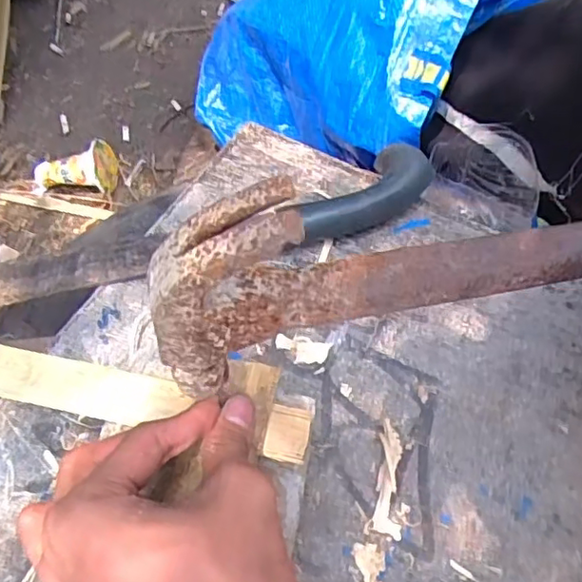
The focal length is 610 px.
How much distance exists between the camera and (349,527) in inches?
13.74

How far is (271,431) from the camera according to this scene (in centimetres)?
29.0

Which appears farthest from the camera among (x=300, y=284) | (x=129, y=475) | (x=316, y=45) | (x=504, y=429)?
(x=316, y=45)

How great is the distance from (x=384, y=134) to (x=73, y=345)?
12.58 inches

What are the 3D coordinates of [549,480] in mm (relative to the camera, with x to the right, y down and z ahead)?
(156, 115, 366)

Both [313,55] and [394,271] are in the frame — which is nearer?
[394,271]

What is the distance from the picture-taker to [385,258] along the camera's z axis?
0.210 m

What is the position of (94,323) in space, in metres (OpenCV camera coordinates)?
(-0.134, 0.022, 0.412)

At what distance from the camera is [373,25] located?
54.7 centimetres

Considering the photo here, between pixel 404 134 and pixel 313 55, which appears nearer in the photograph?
pixel 404 134

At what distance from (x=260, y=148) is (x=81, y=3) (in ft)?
2.233

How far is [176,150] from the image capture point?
2.850ft

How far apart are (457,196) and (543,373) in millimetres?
206

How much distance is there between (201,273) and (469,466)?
0.267 meters

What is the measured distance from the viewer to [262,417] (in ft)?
0.940

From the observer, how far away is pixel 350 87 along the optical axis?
569 millimetres

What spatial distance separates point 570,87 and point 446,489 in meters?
0.310

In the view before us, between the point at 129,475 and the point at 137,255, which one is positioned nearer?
the point at 129,475

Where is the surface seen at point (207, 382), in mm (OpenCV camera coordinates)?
(-31, 34, 227)

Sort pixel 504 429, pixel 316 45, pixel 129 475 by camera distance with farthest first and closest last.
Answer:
pixel 316 45, pixel 504 429, pixel 129 475

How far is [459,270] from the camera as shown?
21.0 cm

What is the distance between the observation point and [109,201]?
80.4cm

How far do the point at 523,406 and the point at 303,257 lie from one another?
182 mm
